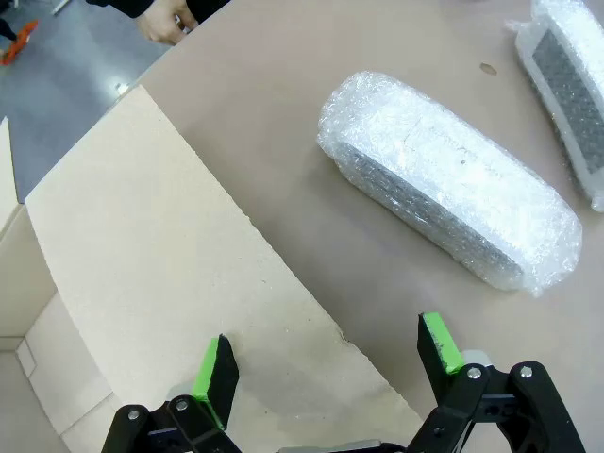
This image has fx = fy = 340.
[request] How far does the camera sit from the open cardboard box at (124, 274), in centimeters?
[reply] 16.0
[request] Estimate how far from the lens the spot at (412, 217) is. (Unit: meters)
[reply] 0.211
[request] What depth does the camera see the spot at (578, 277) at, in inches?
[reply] 8.2
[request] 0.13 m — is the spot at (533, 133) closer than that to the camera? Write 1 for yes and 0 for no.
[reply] 0
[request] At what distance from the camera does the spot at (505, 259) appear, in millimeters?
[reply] 157
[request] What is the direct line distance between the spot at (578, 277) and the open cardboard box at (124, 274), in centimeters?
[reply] 31.8
